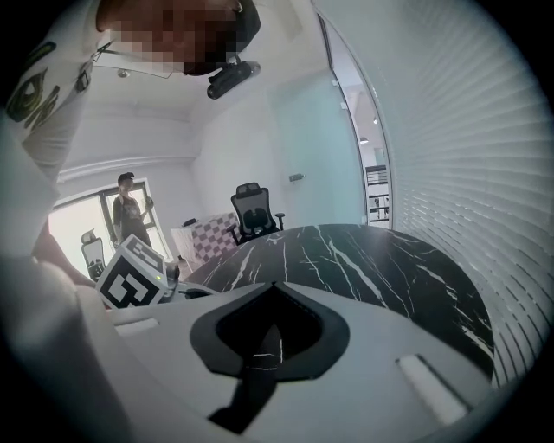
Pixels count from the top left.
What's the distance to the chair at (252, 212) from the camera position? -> 173.1 centimeters.
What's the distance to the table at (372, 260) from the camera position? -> 29.0 centimeters.
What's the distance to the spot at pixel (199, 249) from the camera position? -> 118.8 centimeters.
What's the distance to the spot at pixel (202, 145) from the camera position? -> 223.2 centimeters.
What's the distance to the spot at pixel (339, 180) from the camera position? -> 146.3 centimeters.
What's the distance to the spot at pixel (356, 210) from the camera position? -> 148.7 centimeters.
